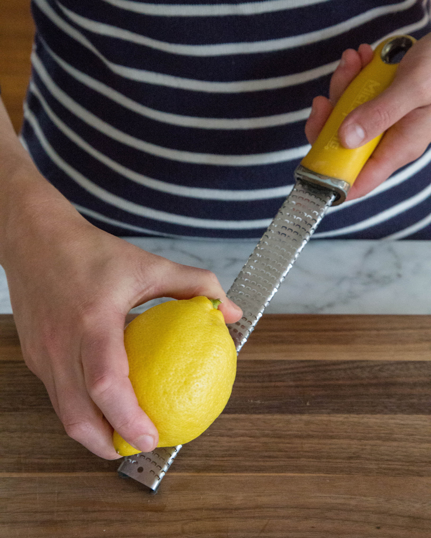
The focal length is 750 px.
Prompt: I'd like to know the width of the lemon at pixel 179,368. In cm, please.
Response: 7.8

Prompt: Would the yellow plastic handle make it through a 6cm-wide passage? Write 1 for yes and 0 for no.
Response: 1

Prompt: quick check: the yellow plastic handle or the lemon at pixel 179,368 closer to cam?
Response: lemon

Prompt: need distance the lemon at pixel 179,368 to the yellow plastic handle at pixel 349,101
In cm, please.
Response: 21.8

